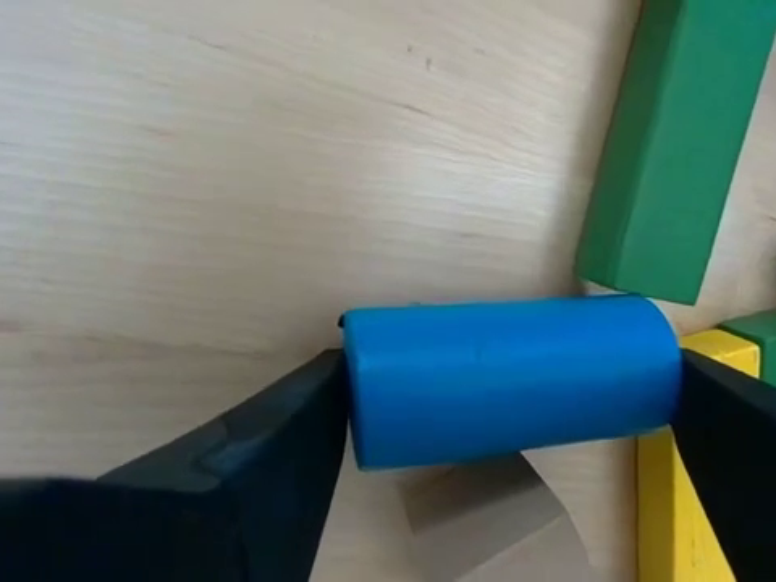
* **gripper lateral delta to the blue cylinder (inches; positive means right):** -0.2
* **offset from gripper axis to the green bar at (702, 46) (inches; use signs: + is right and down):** 1.4, -2.5
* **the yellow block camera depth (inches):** 4.9
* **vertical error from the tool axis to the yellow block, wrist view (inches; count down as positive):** 1.8
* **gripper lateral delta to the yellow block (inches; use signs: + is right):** 1.7
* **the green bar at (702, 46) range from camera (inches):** 3.9
